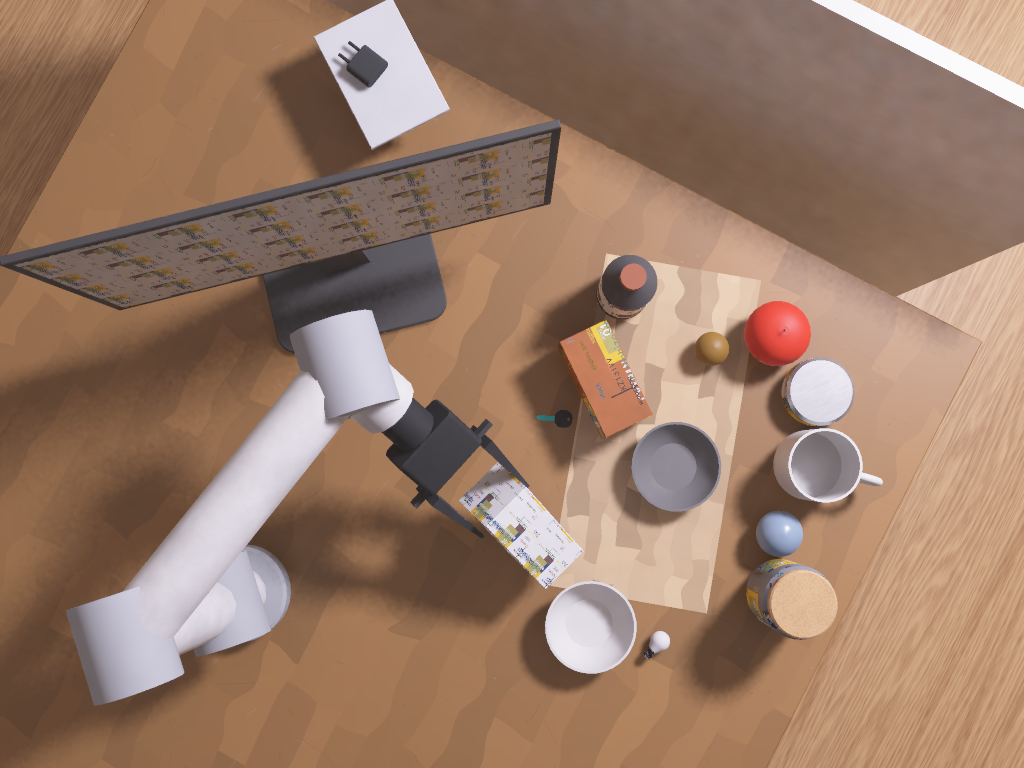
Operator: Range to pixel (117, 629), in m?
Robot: 1.13
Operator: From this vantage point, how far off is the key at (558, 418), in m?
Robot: 1.49
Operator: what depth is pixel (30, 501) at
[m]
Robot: 1.49
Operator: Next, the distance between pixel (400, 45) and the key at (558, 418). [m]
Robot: 0.50
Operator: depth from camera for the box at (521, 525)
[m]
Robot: 1.35
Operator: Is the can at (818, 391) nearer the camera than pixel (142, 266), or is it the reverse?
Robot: pixel (142, 266)
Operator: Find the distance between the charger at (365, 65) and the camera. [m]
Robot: 1.42
